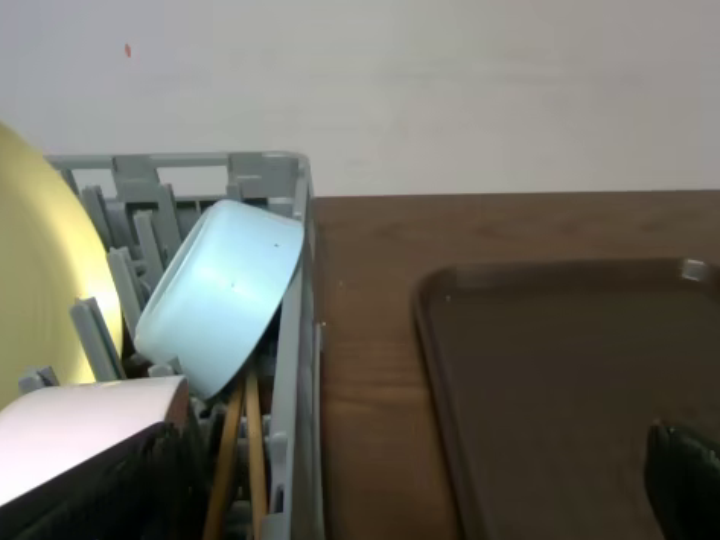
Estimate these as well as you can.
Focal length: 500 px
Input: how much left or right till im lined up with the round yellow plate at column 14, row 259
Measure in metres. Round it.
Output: The TCP must translate sideways to align with the round yellow plate at column 14, row 259, by 0.23 metres to the left.
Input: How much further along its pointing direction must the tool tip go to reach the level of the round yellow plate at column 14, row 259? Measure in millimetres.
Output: Counting only the direction the gripper points, the round yellow plate at column 14, row 259 is ahead of the jaw tips by 183 millimetres.
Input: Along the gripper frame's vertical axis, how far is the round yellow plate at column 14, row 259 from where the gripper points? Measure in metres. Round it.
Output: The up/down move of the end effector in its own frame that lines it up with the round yellow plate at column 14, row 259 is 0.04 metres down.
